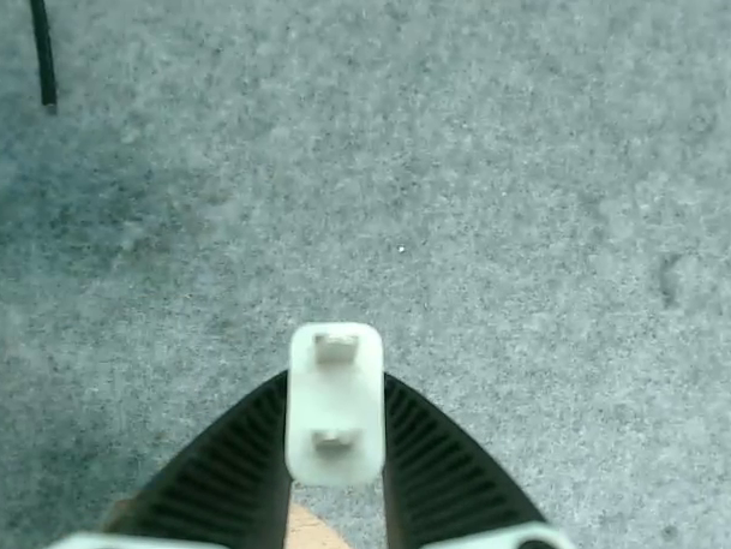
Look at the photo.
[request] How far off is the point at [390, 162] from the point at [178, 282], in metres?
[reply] Roughly 0.09 m.
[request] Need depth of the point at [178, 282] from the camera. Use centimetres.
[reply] Roughly 20 cm.
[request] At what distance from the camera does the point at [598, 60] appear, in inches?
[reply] Roughly 9 in.
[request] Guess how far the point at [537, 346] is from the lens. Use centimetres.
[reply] Roughly 22 cm.
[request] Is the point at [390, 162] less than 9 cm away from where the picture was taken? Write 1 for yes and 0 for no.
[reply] 0
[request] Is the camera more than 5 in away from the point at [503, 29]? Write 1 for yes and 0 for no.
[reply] 1
